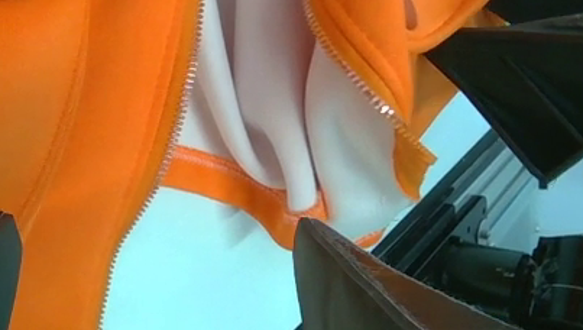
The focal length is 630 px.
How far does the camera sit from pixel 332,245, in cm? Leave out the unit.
12.2
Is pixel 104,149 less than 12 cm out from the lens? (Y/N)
N
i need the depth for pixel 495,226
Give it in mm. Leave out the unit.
687
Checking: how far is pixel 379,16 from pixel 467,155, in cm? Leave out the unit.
40.1
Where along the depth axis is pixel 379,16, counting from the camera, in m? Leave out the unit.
0.229
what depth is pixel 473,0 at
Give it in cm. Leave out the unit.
30.0
